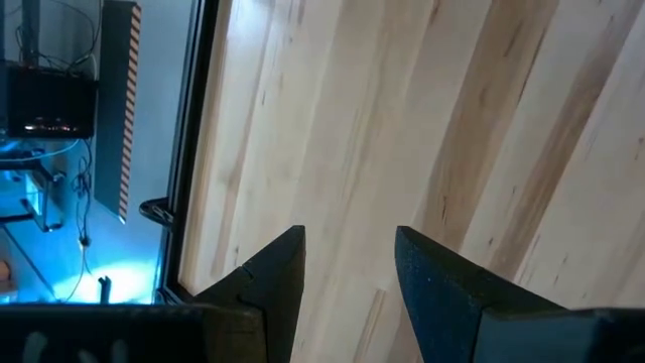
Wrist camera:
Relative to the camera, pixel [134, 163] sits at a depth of 2179 millimetres.
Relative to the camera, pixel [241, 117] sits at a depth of 406 millimetres.
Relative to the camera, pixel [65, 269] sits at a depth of 3029 millimetres.
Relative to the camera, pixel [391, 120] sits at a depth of 299 millimetres.
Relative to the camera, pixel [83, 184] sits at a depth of 2644 millimetres.
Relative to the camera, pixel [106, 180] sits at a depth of 2423 millimetres.
